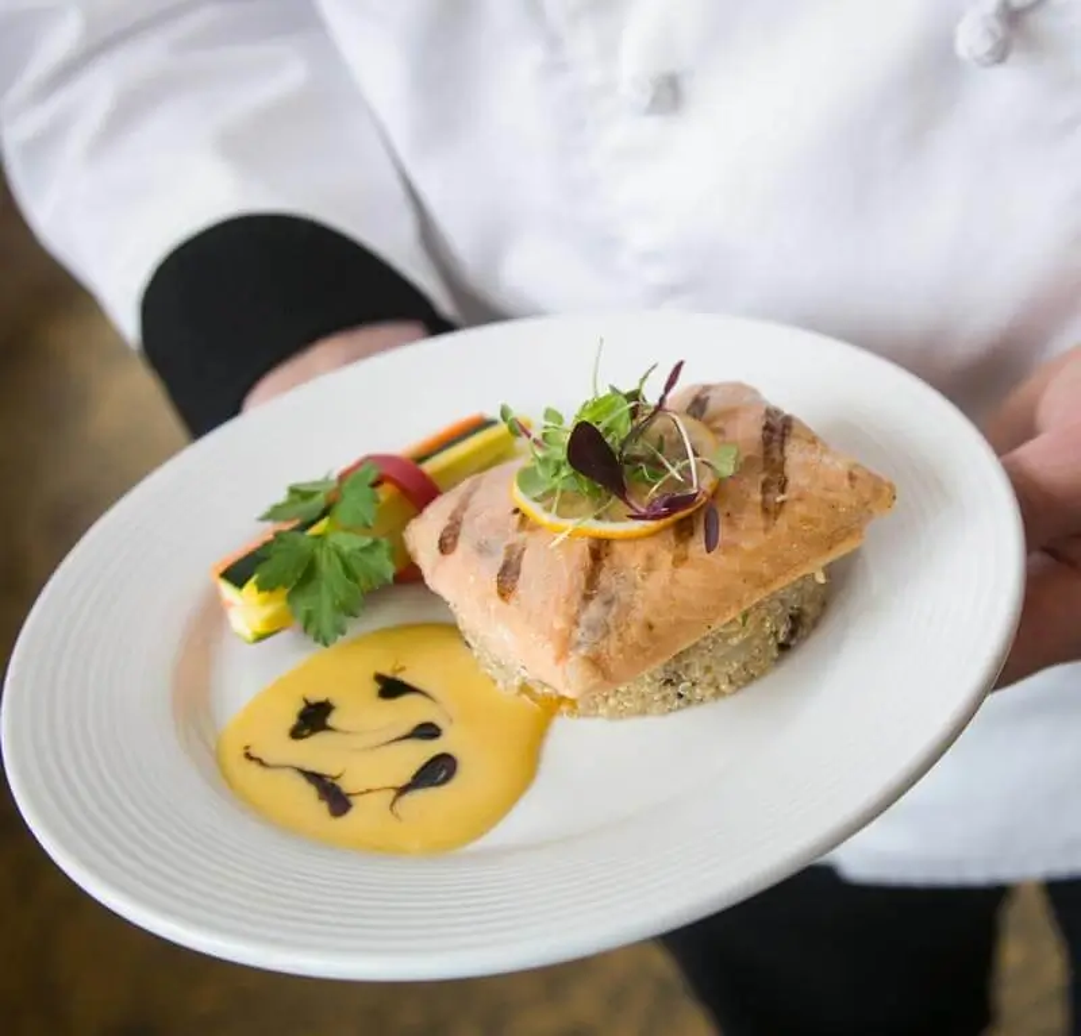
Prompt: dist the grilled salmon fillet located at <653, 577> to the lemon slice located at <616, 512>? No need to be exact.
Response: Straight line: 1 inch.

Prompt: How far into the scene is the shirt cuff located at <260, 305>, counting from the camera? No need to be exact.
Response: Looks like 26 inches.

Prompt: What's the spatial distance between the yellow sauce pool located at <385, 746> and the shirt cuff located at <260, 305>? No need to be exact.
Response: It's about 7 inches.

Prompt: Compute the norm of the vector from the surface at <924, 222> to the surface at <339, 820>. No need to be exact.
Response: approx 9 inches

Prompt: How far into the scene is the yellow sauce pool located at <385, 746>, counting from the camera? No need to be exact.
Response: About 22 inches.

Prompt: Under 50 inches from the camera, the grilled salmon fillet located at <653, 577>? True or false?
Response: true

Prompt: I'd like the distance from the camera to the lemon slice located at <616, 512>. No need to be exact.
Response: Its depth is about 22 inches.

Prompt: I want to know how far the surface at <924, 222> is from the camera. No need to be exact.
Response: 22 inches or so.

